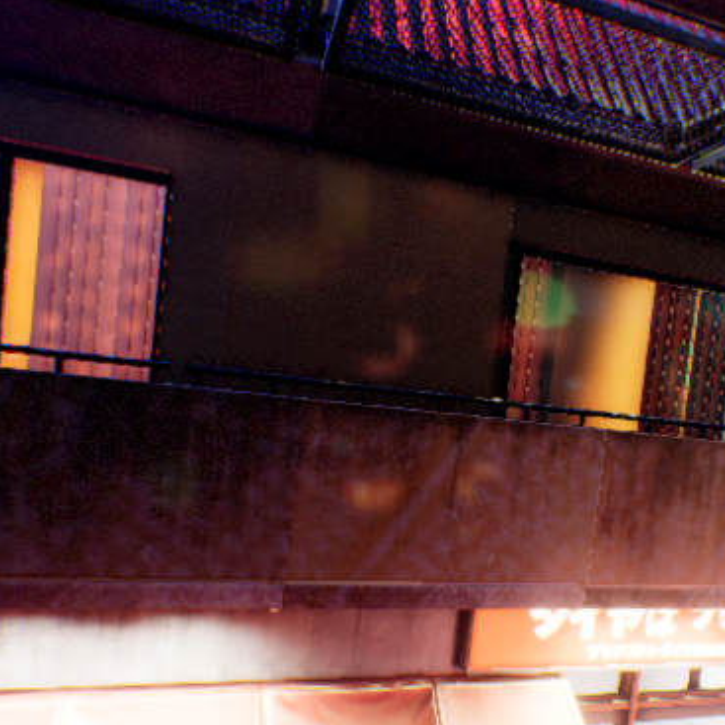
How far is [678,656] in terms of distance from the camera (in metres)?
5.24

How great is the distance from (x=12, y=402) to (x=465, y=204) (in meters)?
3.52

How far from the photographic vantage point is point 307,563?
363cm

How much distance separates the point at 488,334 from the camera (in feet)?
17.3

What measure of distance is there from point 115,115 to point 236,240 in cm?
110

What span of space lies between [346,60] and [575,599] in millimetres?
3643

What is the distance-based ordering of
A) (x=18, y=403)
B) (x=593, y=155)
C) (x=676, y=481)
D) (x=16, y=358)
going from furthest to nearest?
(x=16, y=358) → (x=593, y=155) → (x=676, y=481) → (x=18, y=403)

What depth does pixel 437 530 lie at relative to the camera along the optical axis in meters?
3.78

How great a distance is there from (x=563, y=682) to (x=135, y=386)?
4153 millimetres

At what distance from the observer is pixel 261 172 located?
497 centimetres

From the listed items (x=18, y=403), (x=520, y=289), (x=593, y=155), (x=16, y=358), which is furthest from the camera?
(x=520, y=289)

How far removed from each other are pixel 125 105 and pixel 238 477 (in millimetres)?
2803

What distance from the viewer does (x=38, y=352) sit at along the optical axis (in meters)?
3.46

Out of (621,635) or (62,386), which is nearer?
(62,386)

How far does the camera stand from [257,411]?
3.61 m

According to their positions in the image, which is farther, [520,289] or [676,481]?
[520,289]

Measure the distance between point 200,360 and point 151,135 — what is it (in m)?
1.59

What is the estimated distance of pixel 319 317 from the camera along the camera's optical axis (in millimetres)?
5020

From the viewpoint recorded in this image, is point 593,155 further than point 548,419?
No

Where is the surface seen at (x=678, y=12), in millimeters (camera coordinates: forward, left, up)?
(7714, -3872, 4212)

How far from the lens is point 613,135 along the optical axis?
402 cm

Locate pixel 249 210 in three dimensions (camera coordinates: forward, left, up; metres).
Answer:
(4.95, 0.79, 1.09)

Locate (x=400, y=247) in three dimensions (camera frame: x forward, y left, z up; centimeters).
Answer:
(515, -33, 89)
